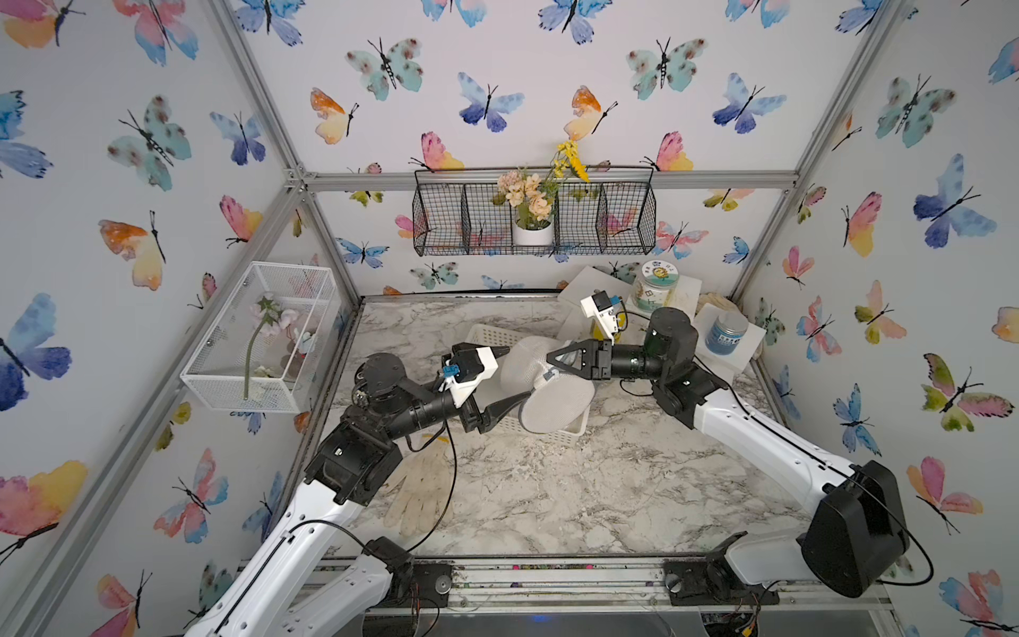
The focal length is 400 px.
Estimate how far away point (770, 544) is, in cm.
57.2
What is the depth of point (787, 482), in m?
0.475
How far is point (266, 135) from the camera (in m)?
0.848
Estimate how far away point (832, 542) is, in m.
0.424
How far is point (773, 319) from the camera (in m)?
1.096
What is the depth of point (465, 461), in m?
0.914
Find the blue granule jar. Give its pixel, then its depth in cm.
(722, 337), 86.2 cm
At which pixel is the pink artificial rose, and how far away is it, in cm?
(268, 317), 75.6 cm
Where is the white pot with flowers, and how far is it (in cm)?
(529, 196), 82.4 cm
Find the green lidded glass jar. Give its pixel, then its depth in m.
(658, 276), 0.836 m
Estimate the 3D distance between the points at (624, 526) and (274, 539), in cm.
64.3
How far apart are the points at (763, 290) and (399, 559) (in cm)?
117.9
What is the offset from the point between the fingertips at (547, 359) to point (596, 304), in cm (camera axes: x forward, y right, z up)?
-0.9, 8.0, 9.1
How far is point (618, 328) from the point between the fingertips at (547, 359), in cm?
12.9
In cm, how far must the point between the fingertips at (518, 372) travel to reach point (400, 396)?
18.2
